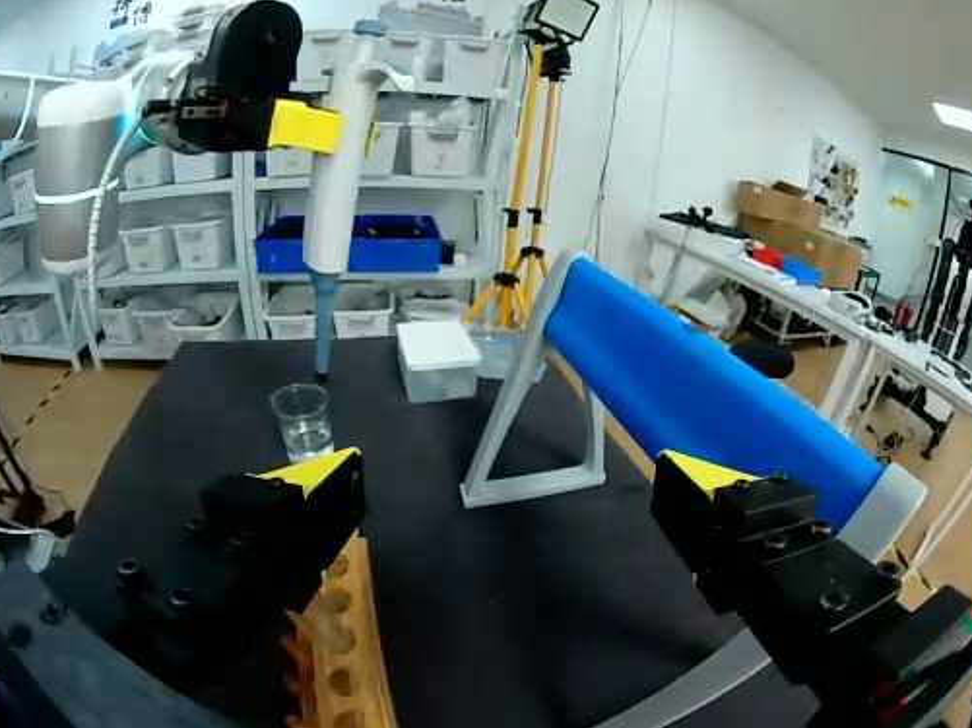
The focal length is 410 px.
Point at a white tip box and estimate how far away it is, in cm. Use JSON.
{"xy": [441, 360], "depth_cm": 55.4}
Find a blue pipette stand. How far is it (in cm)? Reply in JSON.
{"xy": [699, 393], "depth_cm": 18.1}
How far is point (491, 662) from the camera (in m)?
0.233
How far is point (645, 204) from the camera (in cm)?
267.8
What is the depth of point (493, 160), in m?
2.033
